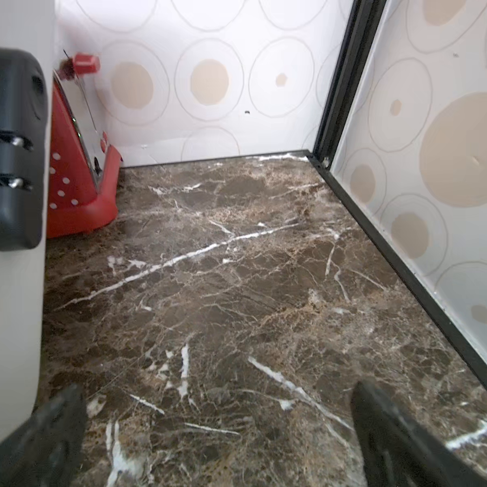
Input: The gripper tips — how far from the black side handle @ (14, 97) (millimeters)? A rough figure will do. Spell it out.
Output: One hundred thirty-three millimetres.
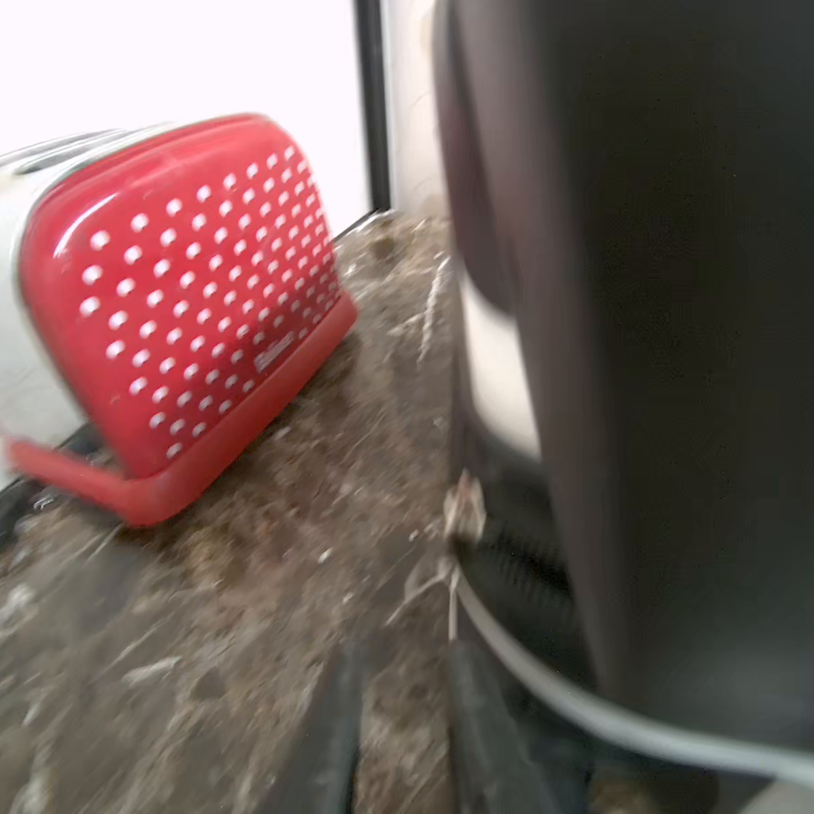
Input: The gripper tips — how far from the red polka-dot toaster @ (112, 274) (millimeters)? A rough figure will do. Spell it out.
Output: Two hundred forty-two millimetres.
